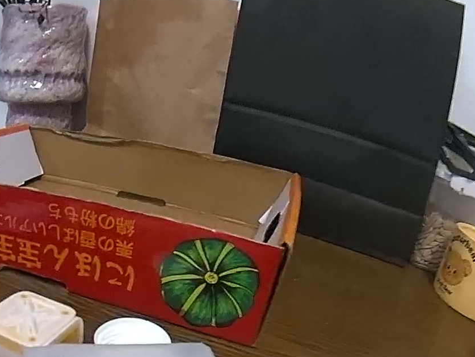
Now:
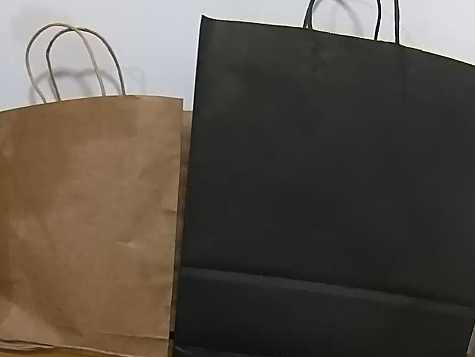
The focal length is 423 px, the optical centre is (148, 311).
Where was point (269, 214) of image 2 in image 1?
[284, 75]
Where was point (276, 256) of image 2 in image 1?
[287, 103]
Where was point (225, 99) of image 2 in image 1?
[262, 2]
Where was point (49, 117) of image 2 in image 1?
[142, 4]
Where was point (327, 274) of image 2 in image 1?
[321, 119]
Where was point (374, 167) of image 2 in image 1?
[359, 55]
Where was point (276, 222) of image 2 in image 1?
[288, 81]
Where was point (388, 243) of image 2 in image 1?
[366, 105]
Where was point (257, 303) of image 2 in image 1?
[272, 132]
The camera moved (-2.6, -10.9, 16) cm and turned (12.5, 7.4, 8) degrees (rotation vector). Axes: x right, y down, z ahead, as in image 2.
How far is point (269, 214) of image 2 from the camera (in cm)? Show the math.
In image 1: (284, 75)
Lens distortion: too large to triangulate
Estimated depth ~ 29.5 cm
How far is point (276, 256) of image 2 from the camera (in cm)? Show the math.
In image 1: (287, 103)
Lens distortion: too large to triangulate
Estimated depth ~ 30.2 cm
